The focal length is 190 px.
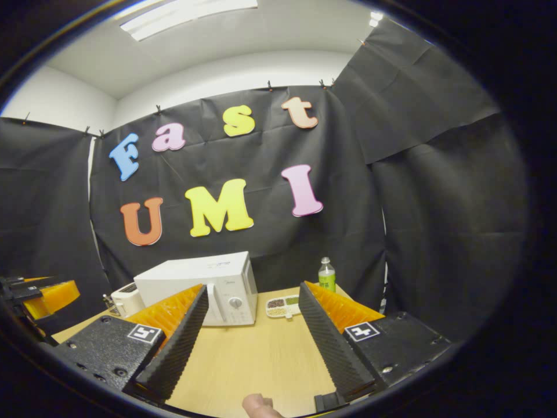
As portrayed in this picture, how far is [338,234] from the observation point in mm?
931

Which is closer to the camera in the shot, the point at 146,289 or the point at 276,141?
the point at 146,289

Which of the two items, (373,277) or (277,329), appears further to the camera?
(373,277)

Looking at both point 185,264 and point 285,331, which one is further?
point 185,264

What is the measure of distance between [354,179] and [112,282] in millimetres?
1586

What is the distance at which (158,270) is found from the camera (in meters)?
0.567

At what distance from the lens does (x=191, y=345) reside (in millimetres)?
75

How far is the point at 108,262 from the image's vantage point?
0.716 meters

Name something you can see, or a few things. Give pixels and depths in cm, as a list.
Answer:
- food tray (282,306): 62.2 cm
- green bottle (326,276): 59.1 cm

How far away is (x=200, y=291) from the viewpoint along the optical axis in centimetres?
12.6

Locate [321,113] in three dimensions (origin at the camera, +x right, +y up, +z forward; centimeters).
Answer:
(28.5, 65.1, 97.1)

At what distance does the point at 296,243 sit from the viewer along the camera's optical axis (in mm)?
911

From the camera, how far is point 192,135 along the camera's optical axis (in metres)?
0.907

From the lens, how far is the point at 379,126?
2.421 ft

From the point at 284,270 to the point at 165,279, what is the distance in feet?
1.882

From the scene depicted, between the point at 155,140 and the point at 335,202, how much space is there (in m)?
1.123

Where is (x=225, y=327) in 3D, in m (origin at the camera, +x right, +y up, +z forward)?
(-0.164, -0.474, 0.509)

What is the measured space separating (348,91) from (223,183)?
3.276 feet
